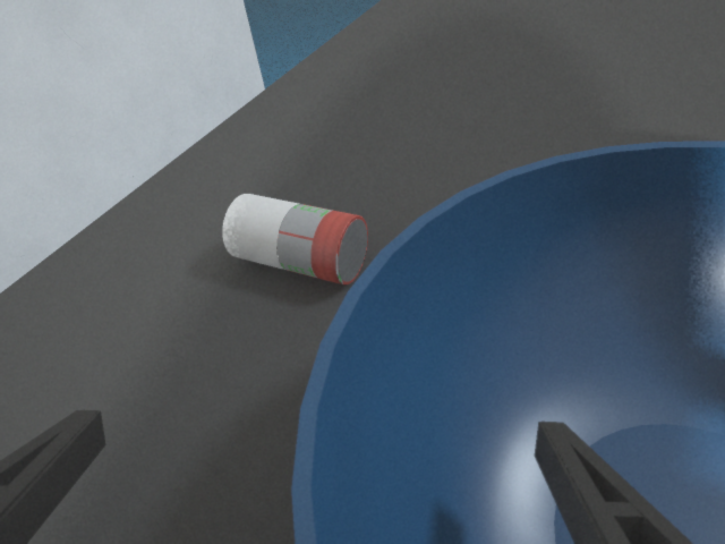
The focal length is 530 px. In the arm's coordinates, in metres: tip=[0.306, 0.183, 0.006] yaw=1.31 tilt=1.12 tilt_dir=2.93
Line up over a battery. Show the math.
Battery: pixel (296, 237)
Where the gripper would land if lowered straight down: (346, 520)
Offset right in the picture ≈ -0.019 m
Offset up in the picture ≈ 0.090 m
Picture right, in the arm's axes = (cos(yaw), sin(yaw)) = (cos(1.31), sin(1.31)) = (0.258, 0.966)
Picture up, in the arm's axes = (-sin(yaw), cos(yaw)) = (-0.966, 0.258)
Move = offset right × picture right + offset up × picture up = -0.019 × (0.258, 0.966) + 0.090 × (-0.966, 0.258) = (-0.092, 0.005) m
New position = tip + move = (0.306, 0.183) + (-0.092, 0.005) = (0.214, 0.188) m
Length of the move = √((-0.092)² + 0.005²) = 0.092 m
Lined up already (within 0.02 m)? 0.092 ≥ 0.02, so no
